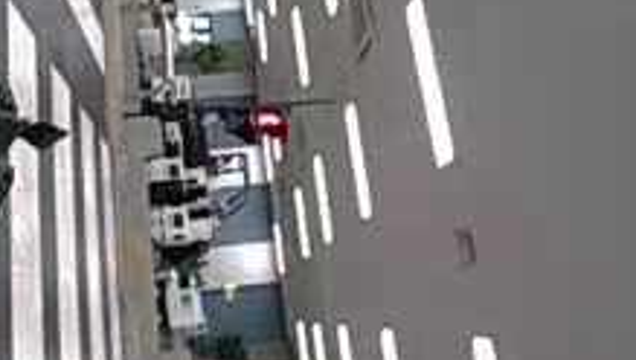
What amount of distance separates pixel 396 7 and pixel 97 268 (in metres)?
3.300

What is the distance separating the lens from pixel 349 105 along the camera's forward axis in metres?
6.980

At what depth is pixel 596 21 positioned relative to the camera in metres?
2.814

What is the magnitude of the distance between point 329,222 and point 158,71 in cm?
375.9

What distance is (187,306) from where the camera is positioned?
8919 millimetres

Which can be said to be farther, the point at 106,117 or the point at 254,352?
the point at 254,352

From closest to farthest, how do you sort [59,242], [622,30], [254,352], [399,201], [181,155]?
[622,30]
[59,242]
[399,201]
[181,155]
[254,352]

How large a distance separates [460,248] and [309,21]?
5024mm

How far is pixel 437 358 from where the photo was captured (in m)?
5.243

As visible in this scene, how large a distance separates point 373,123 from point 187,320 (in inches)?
170.44

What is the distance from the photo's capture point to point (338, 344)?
8.649m

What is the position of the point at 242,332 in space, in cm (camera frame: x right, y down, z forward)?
(-149.1, 292.6, 1218.4)

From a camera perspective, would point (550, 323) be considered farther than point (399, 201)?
No

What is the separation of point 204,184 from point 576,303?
23.991ft

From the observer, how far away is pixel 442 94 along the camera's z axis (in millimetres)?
4536

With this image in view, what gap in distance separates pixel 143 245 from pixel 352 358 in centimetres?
300.3

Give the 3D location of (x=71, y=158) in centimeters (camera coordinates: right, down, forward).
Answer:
(-183.2, -15.7, 444.4)

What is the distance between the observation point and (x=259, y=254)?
12.502 meters

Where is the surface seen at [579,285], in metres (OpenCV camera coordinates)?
(1.190, 0.488, 3.201)

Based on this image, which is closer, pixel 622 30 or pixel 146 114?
pixel 622 30

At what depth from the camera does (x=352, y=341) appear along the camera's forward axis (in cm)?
805.6

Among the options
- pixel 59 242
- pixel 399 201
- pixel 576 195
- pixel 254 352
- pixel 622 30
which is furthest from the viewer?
pixel 254 352

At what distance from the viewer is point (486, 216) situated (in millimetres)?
4088
